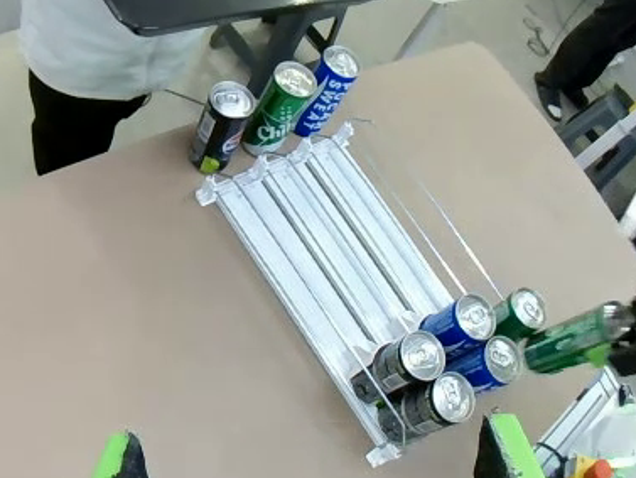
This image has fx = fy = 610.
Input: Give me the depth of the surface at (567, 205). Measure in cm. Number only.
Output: 101.9
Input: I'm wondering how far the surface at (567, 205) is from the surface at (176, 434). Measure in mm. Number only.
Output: 773
